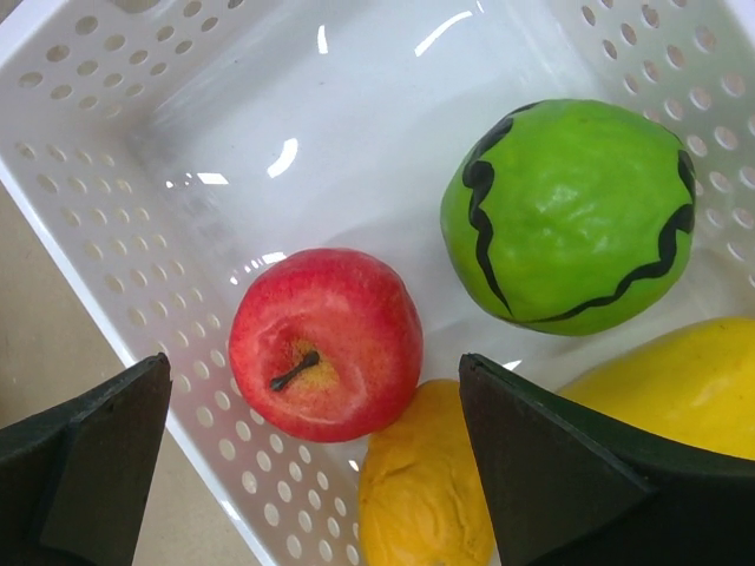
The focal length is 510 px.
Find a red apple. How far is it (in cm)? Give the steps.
Position in the image: (327, 329)
Edge pixels: (229, 345), (421, 345)
Size in the image = 421 - 229 = 192 px
Real size ≈ 7.0 cm
Distance = focal length × real size / size in the image = 510 × 7.0 / 192 = 18.6 cm
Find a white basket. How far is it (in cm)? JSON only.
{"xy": [212, 135], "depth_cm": 24.2}
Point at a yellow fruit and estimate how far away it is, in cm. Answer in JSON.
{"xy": [424, 512], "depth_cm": 18.2}
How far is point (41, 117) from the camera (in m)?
0.198
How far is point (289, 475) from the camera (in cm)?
21.2
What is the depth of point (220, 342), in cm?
22.7
